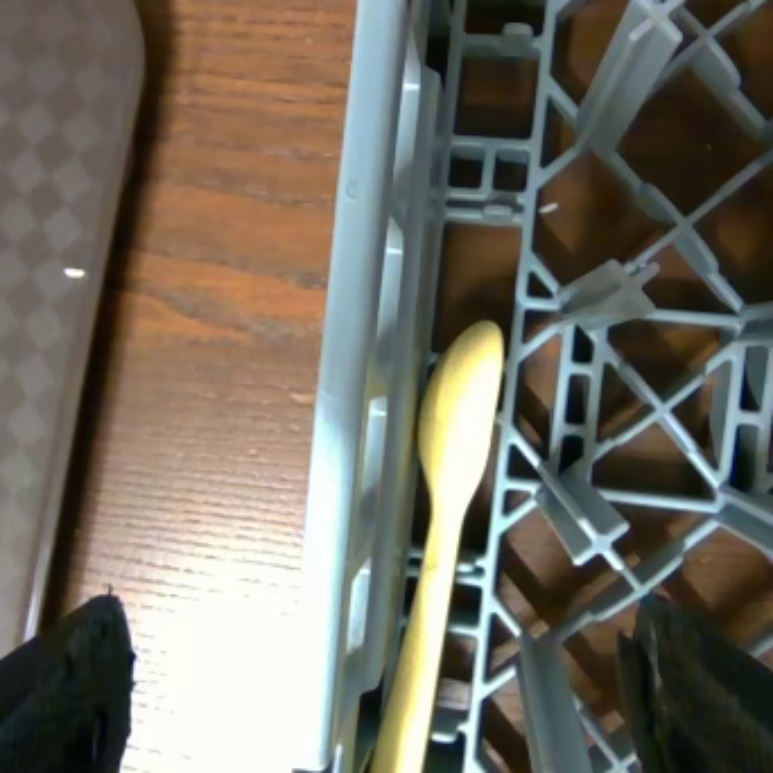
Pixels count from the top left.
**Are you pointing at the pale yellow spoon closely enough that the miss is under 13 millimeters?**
nope

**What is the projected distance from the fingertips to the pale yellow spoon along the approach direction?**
117 millimeters

